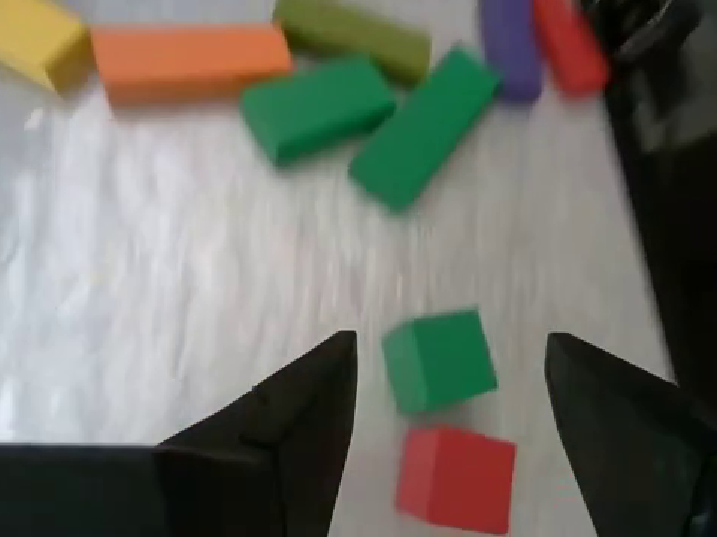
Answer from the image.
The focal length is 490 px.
the red cube located at [457, 476] to the green cube located at [438, 358] dist (mm):
38
distance from camera to the red cube located at [457, 476] (mm):
151
spatial distance the surface at [59, 439] to the surface at [547, 442] (mm):
180
point-to-point distance the surface at [102, 355]–the surface at [56, 478] (mm):
146
distance camera to the surface at [56, 478] (mm):
37
the green cube located at [438, 358] observed depth (mm):
164
farther target (the surface at [59, 439], the surface at [666, 193]):
surface at [666, 193]
farthest of the surface at [547, 442] and the surface at [102, 355]:
surface at [547, 442]
